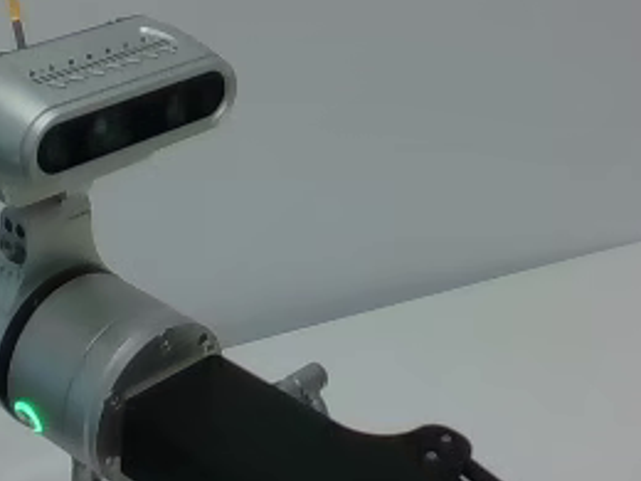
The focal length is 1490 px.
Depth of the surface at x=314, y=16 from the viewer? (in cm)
86.0 cm.
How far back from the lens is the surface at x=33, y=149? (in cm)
43.2 cm.
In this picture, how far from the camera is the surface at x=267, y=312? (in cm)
89.4 cm.
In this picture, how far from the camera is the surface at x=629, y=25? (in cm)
90.8 cm.
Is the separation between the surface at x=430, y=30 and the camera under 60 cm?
No.
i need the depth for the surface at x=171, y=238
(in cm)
87.0 cm.
